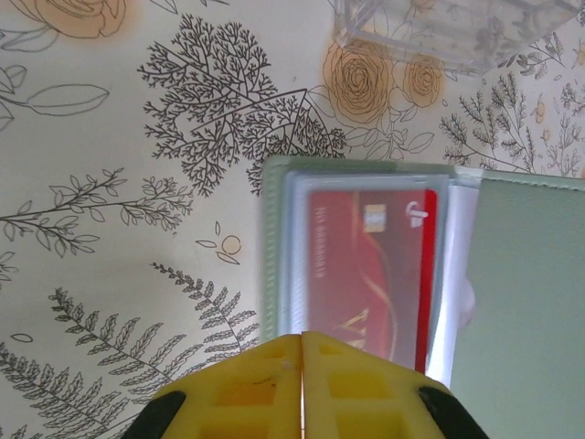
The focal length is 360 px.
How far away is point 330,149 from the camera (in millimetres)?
152

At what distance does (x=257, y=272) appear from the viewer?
0.141 metres

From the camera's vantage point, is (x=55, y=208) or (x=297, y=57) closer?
(x=55, y=208)

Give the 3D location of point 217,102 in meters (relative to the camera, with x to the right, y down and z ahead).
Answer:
(-0.027, -0.041, 0.124)

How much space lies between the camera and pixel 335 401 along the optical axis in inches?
2.38

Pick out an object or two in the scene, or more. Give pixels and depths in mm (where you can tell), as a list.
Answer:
- floral-printed table (111, 230): 111 mm
- clear plastic sleeve (292, 265)
- red plastic credit card (365, 274): 161 mm

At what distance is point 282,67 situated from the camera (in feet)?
0.445

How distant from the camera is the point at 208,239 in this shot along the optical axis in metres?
0.128

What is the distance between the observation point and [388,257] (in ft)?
0.549

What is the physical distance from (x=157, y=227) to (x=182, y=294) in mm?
26

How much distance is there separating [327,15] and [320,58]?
0.70 inches

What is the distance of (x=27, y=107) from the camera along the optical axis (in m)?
0.097

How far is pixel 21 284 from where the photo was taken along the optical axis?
10.1 cm

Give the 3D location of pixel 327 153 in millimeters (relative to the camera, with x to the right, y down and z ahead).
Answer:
(14, -28, 151)

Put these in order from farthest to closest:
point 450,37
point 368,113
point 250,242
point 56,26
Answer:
1. point 450,37
2. point 368,113
3. point 250,242
4. point 56,26

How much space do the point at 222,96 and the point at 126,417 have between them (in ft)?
0.380

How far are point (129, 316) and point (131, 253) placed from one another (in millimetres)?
21

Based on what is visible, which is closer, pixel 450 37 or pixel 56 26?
pixel 56 26
